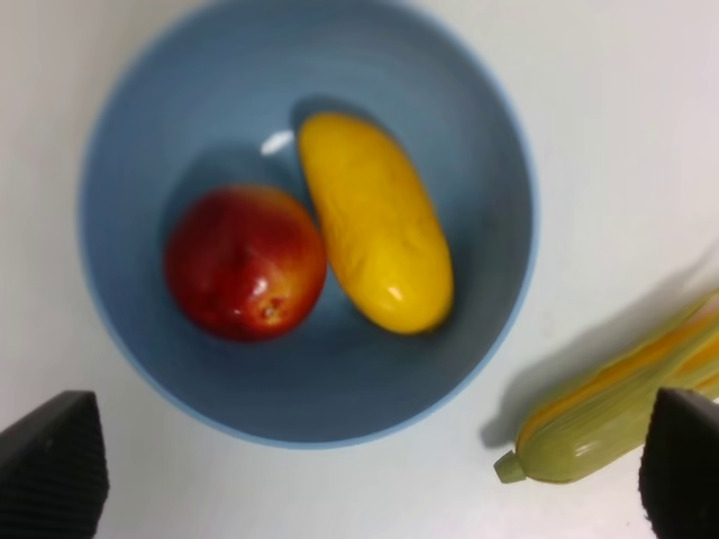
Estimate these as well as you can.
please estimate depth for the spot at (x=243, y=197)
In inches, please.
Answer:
12.7 inches.
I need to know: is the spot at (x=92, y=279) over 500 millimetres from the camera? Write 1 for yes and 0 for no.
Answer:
0
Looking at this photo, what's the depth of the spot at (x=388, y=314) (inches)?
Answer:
12.7 inches.
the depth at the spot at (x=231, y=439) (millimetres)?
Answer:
393 millimetres.
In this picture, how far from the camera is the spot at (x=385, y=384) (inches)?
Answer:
13.0 inches.
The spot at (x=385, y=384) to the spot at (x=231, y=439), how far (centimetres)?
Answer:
11.3 centimetres.
